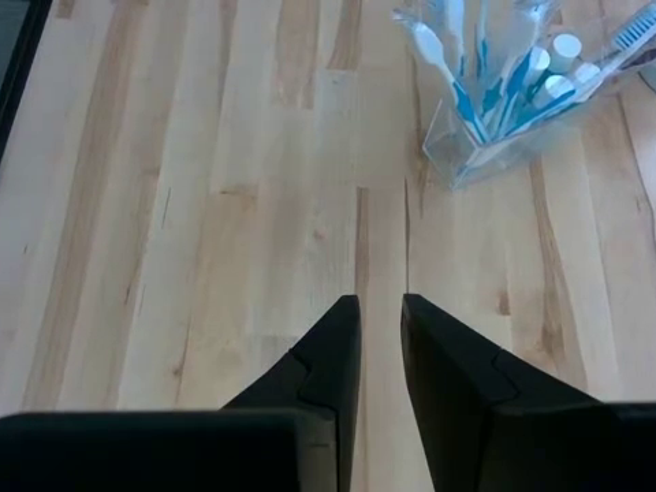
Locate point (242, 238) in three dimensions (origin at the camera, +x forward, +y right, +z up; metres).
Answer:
(0.383, -0.072, 0.007)

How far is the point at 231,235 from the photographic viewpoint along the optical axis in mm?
384

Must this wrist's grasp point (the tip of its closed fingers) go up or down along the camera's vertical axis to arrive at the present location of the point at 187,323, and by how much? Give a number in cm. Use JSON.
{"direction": "down", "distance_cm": 4.4}

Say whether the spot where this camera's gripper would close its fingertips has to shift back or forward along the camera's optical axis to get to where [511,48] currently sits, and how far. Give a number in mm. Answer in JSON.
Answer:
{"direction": "forward", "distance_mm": 164}

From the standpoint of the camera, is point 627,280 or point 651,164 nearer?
point 627,280

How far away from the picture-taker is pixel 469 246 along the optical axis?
384mm

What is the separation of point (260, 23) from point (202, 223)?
0.734 ft

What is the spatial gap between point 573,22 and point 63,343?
0.582m

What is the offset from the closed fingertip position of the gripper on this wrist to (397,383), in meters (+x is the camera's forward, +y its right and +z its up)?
(0.238, 0.039, -0.090)

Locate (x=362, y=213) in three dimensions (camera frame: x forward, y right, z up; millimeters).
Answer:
(393, 31, 28)

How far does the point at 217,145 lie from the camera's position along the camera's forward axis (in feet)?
1.349

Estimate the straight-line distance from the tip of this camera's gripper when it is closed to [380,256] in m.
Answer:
0.273

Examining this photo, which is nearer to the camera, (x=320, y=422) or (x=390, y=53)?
(x=320, y=422)

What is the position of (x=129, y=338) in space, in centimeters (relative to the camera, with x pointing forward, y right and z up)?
(35.5, -15.6, -7.2)

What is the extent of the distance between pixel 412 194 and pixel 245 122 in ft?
0.557

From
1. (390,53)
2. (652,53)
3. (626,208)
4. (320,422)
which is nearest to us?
(320,422)

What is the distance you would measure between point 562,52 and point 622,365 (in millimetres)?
257

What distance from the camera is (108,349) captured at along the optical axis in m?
0.352

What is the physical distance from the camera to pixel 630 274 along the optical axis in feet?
1.242

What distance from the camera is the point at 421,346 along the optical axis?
3.64 inches

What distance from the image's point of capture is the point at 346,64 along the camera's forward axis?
0.443 metres

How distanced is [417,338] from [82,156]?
40.2cm

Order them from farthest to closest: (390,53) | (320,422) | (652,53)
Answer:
(390,53), (652,53), (320,422)

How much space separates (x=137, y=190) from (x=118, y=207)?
0.021 meters

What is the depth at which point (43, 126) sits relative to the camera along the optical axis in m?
0.413

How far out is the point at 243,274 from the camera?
373 millimetres
